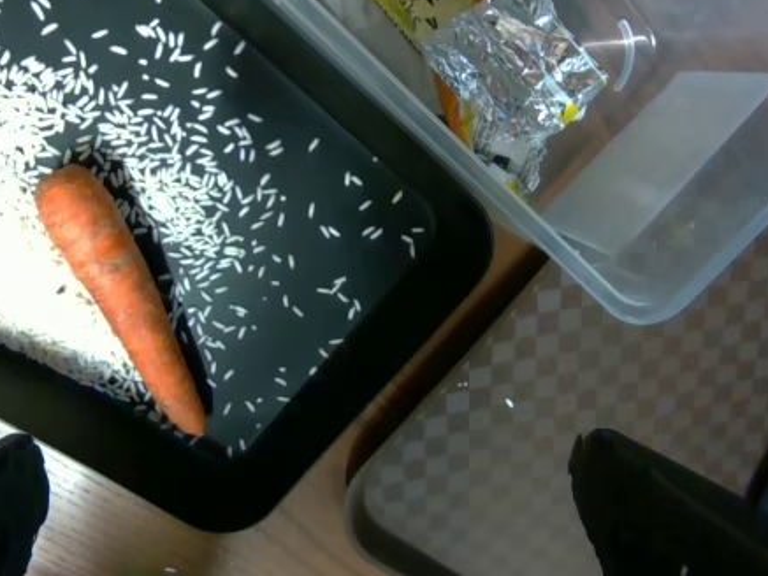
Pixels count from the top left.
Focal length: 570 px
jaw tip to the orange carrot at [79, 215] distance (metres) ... 0.158
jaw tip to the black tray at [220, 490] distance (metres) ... 0.208
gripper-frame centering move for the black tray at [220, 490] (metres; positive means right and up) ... [-0.041, -0.155]
